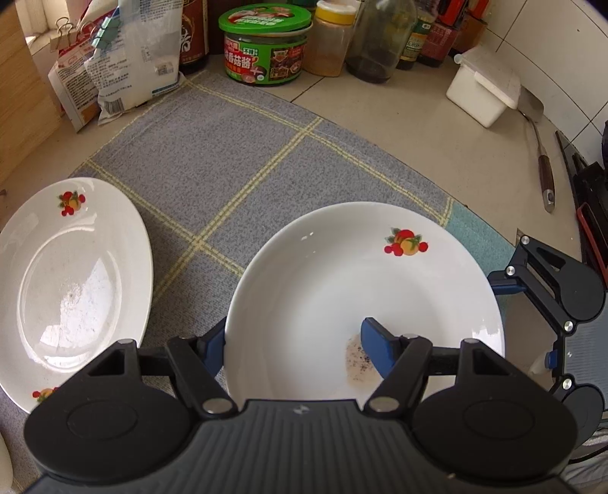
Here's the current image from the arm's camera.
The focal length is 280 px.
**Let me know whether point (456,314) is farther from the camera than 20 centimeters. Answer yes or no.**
No.

